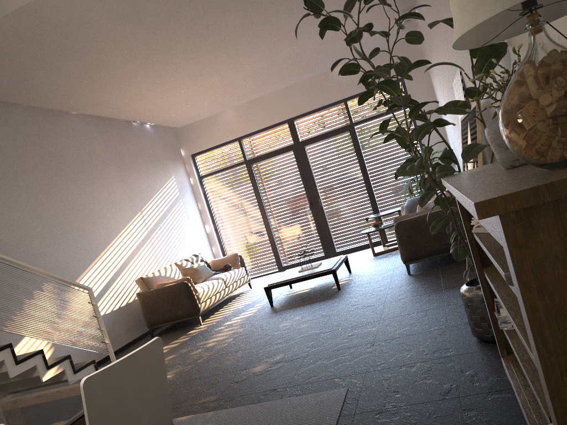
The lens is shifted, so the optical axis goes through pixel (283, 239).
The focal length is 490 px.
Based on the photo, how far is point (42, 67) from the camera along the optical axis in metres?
5.14

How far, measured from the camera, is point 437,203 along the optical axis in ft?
10.9

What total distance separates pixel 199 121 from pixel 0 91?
4982 millimetres

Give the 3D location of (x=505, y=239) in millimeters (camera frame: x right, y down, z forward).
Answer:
(490, 1, 1082)

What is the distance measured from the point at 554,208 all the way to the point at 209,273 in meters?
7.62

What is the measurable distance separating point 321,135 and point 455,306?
19.6 feet

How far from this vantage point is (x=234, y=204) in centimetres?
1038

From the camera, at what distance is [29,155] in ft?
20.7

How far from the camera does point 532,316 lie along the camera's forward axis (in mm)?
1084

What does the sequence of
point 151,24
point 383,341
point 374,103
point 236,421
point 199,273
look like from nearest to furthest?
1. point 236,421
2. point 383,341
3. point 151,24
4. point 199,273
5. point 374,103

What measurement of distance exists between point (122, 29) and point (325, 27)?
2.17 meters

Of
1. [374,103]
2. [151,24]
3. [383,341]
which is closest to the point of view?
[383,341]

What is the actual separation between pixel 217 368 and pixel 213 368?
60 millimetres

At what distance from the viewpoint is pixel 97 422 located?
1747 millimetres

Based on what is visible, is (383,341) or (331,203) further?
(331,203)

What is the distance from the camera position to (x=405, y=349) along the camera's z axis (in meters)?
3.65

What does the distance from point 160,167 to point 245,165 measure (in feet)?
5.85

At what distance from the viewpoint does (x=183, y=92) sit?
7547 mm

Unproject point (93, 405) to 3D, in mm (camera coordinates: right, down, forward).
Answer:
(-670, 587, 1733)

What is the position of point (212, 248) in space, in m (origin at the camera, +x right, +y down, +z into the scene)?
(-1.52, 0.20, 10.48)

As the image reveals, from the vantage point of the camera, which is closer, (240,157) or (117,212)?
(117,212)

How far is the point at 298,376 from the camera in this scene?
3786mm
